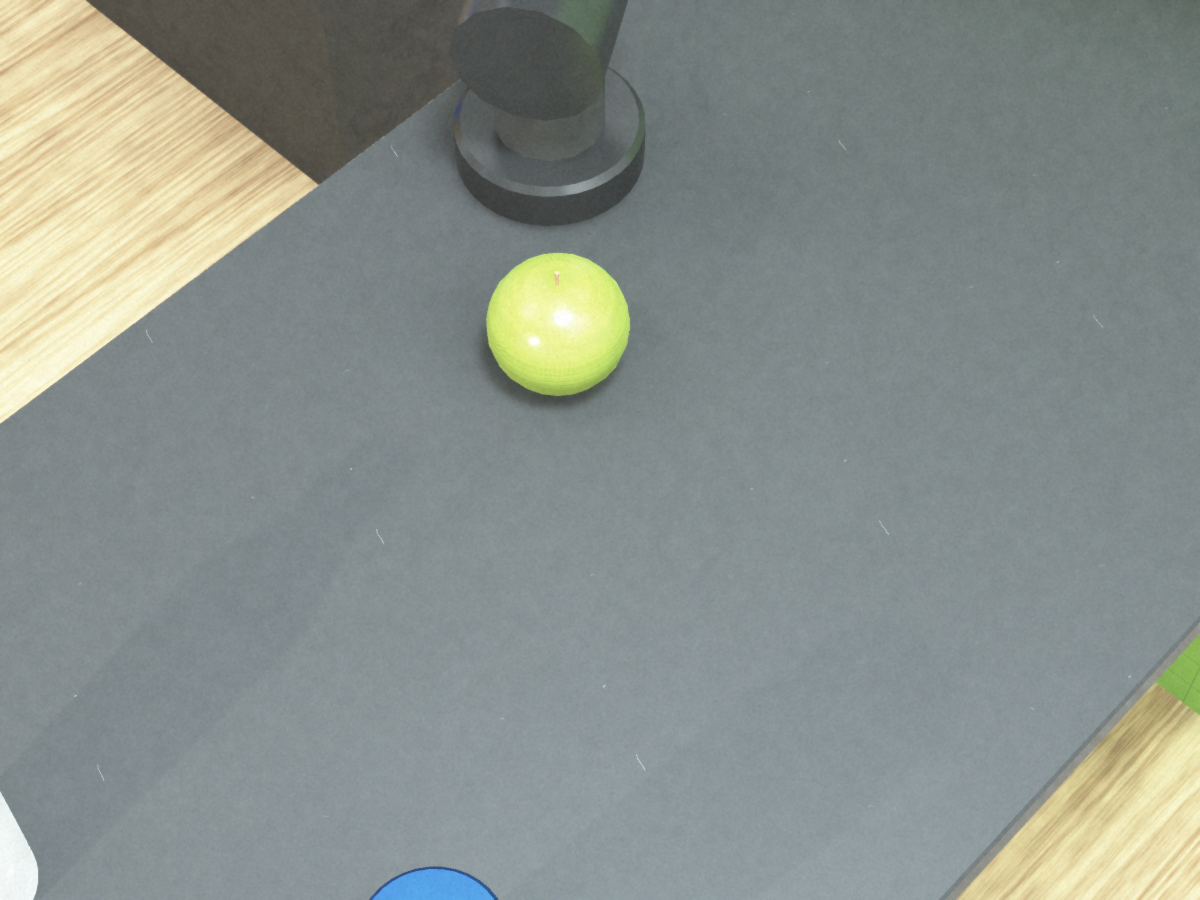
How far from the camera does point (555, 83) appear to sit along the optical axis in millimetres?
1218

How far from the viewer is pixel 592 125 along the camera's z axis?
50.74 inches

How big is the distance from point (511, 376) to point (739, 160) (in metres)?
0.23

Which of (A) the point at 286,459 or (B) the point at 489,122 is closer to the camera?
(A) the point at 286,459

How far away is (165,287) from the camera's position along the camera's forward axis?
2.34 m

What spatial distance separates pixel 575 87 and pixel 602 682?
32.9cm

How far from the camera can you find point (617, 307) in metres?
1.21

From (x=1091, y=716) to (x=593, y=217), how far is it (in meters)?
0.42

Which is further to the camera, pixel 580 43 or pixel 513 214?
pixel 513 214

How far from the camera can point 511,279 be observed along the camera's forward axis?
121.1 cm

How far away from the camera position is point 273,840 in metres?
1.10

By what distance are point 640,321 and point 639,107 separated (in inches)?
5.47

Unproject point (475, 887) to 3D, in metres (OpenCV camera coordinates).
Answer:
(-0.054, 0.188, 0.947)

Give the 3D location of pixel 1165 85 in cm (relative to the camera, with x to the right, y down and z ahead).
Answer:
(35.4, -22.8, 137.8)

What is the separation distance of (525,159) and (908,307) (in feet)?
0.79

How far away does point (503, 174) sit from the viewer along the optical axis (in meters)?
1.29

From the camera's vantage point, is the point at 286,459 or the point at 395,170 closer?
the point at 286,459

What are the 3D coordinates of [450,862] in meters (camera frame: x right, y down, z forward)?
(-0.074, 0.205, 1.093)

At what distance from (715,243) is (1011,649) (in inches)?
12.19

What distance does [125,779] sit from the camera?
43.96 inches

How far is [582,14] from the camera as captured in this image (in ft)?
3.90
